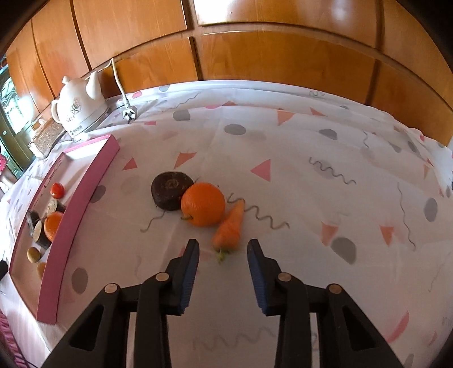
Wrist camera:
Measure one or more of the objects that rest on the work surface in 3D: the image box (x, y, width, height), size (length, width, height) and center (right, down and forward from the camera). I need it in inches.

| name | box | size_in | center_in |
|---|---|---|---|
| orange carrot | [212, 199, 33, 64] | [2.3, 0.7, 0.7] | [0.2, 1.4, 5.6] |

